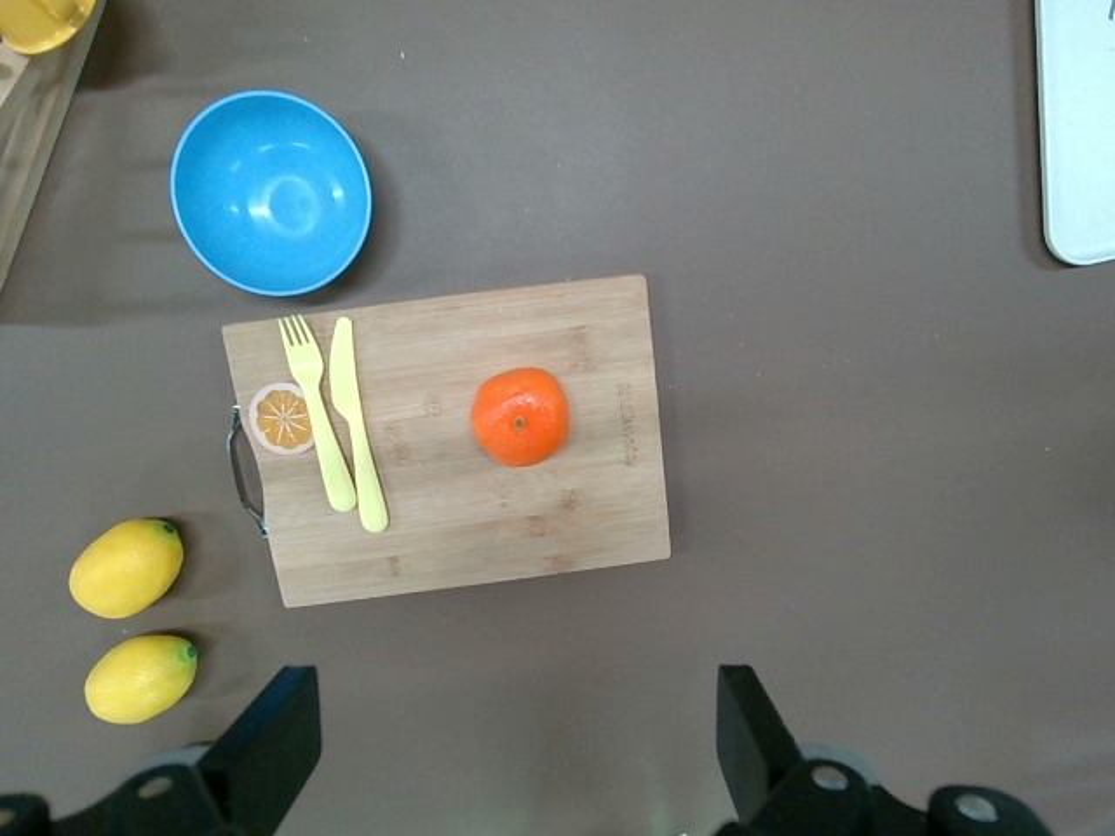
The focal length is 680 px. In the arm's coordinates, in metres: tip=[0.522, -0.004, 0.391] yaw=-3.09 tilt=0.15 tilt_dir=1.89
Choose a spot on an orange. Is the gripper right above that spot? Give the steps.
Orange: pixel (520, 408)
Spot straight below the gripper: (529, 405)
Error right in the image ≈ -0.007 m
Error up in the image ≈ -0.001 m
Image right, in the arm's axes = (cos(yaw), sin(yaw)) = (cos(-3.09), sin(-3.09)) = (-0.999, -0.052)
Image up, in the arm's axes = (-sin(yaw), cos(yaw)) = (0.052, -0.999)
Move = error right × image right + error up × image up = -0.007 × (-0.999, -0.052) + (-0.001) × (0.052, -0.999) = (0.007, 0.001) m
Goal = tip + move = (0.522, -0.004) + (0.007, 0.001) = (0.529, -0.003) m
Length of the move = √(0.007² + 0.001²) = 0.007 m
Lined up (within 0.02 m)? 0.007 < 0.02, so yes
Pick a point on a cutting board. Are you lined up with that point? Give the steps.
Cutting board: pixel (474, 521)
Spot straight below the gripper: (529, 405)
Error right in the image ≈ -0.050 m
Error up in the image ≈ -0.106 m
Image right, in the arm's axes = (cos(yaw), sin(yaw)) = (cos(-3.09), sin(-3.09)) = (-0.999, -0.052)
Image up, in the arm's axes = (-sin(yaw), cos(yaw)) = (0.052, -0.999)
Move = error right × image right + error up × image up = -0.050 × (-0.999, -0.052) + (-0.106) × (0.052, -0.999) = (0.044, 0.108) m
Goal = tip + move = (0.522, -0.004) + (0.044, 0.108) = (0.566, 0.104) m
Length of the move = √(0.044² + 0.108²) = 0.117 m
Lined up (within 0.02 m)? 0.117 ≥ 0.02, so no
